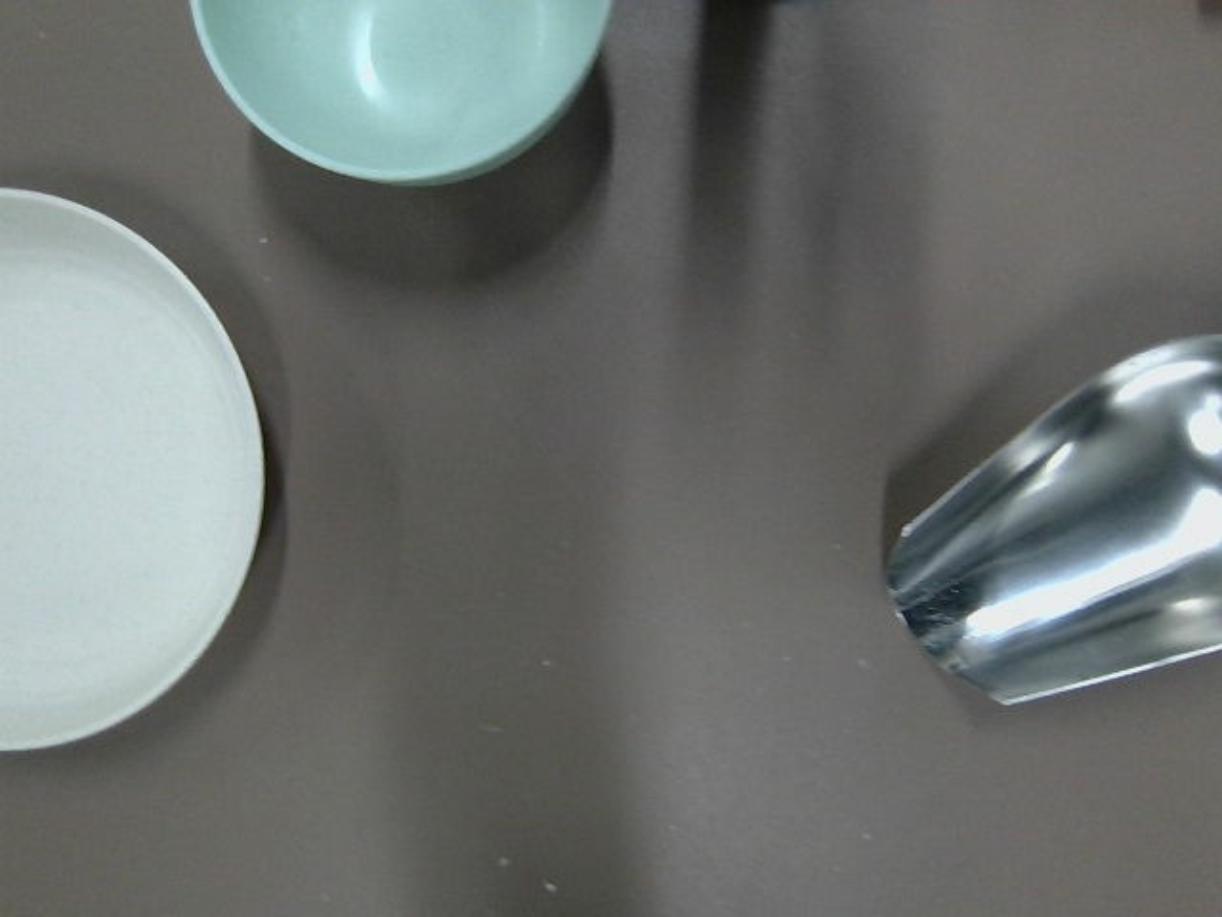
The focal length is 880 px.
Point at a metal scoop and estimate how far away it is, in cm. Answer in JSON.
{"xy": [1062, 572], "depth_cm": 29.6}
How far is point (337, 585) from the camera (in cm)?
33.0
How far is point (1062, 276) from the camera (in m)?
0.31
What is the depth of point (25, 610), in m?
0.34
